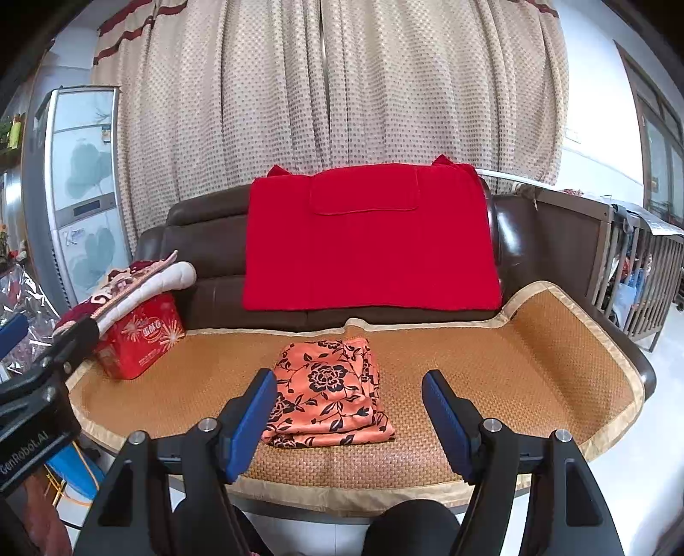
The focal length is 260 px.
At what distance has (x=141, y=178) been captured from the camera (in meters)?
1.015

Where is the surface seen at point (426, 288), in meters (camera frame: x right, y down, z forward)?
(0.259, -0.036, 0.819)

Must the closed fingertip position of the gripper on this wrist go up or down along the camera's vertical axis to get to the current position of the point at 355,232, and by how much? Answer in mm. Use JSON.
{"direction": "up", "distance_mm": 264}

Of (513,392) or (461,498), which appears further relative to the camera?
(513,392)

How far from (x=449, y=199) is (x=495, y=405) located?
69.9 cm

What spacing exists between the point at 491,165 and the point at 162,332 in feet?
5.018

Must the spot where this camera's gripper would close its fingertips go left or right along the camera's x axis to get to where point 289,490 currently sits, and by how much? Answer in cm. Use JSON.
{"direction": "left", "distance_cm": 10.6}

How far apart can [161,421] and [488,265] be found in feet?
3.521

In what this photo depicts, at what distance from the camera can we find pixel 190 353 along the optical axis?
719 mm

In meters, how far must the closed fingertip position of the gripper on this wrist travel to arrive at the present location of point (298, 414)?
0.350

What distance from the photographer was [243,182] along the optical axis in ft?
3.553

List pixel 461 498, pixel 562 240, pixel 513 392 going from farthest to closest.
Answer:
1. pixel 562 240
2. pixel 513 392
3. pixel 461 498

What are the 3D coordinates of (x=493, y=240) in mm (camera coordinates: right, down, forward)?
(538, -218, 837)

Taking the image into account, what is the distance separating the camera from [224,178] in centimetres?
106.4

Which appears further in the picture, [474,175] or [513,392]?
[474,175]

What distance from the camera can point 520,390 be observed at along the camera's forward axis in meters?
0.485

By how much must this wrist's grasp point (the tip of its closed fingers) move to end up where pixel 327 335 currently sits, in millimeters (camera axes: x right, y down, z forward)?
(-56, 67, 651)

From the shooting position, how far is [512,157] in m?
0.970

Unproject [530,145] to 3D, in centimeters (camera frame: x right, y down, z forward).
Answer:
(100.6, -84.3, 97.9)

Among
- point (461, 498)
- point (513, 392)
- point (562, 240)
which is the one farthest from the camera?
point (562, 240)

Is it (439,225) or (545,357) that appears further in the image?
(439,225)

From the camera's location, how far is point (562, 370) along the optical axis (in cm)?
48.1

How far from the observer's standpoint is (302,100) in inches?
35.27

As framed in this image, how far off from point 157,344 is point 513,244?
134.7 centimetres

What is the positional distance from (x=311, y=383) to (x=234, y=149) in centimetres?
110.1

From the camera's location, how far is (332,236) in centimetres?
87.0

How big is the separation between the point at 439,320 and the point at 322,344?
0.416 metres
